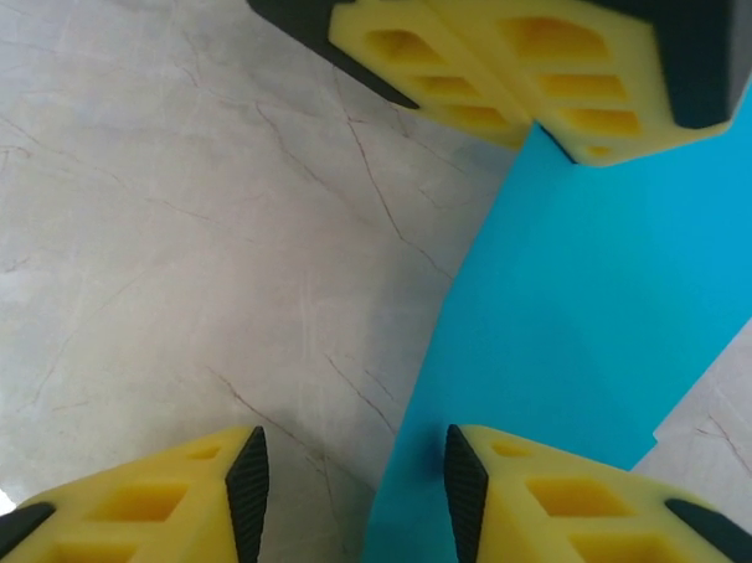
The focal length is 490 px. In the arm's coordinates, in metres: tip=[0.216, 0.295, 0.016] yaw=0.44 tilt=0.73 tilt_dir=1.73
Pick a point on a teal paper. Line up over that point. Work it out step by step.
Teal paper: at (601, 289)
Going straight down, the gripper lands at: (348, 446)
Error right in the picture ≈ 0.056 m
Error up in the picture ≈ 0.032 m
Picture right, in the arm's axes = (cos(yaw), sin(yaw)) = (cos(0.44), sin(0.44)) = (0.905, 0.426)
Picture up, in the arm's axes = (-sin(yaw), cos(yaw)) = (-0.426, 0.905)
Move = error right * picture right + error up * picture up = 0.056 * (0.905, 0.426) + 0.032 * (-0.426, 0.905) = (0.037, 0.053) m
New position = tip + move = (0.216, 0.295) + (0.037, 0.053) = (0.253, 0.348) m
Distance to move = sqrt(0.037^2 + 0.053^2) = 0.065 m
Already lined up (within 0.02 m)? 0.065 >= 0.02, so no
